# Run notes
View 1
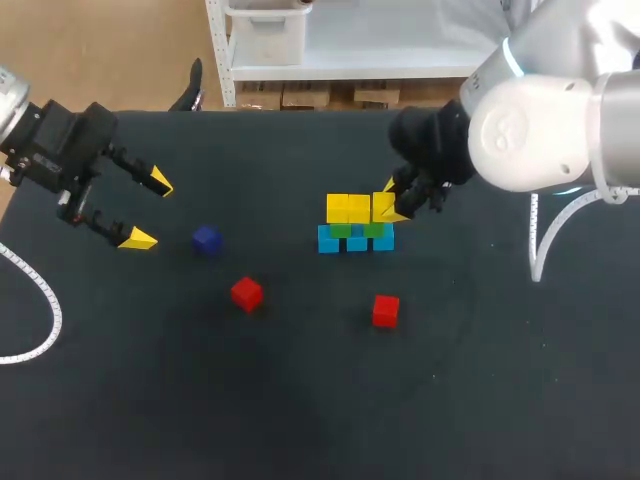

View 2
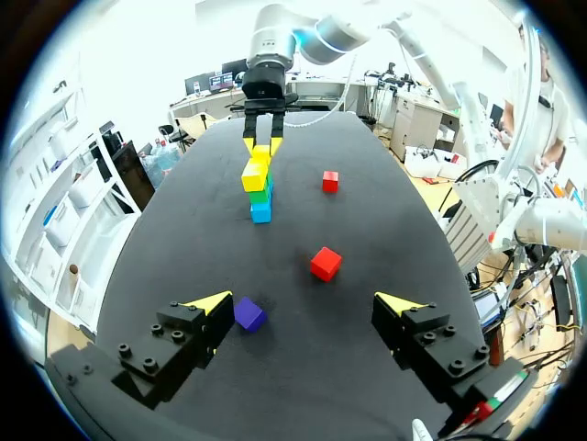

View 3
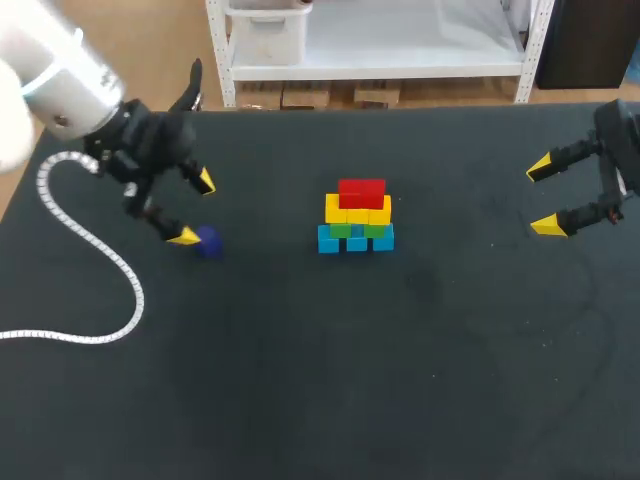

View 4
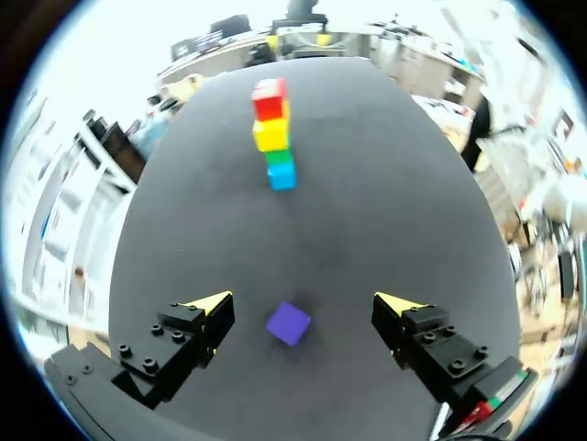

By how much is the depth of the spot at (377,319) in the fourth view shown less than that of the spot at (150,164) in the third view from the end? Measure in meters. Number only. 1.41
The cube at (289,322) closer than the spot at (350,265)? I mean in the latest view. Yes.
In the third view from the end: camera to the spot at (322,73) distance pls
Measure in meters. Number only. 2.16
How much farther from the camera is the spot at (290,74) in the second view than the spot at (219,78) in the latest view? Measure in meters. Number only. 1.58
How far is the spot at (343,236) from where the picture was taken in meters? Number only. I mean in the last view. 0.22
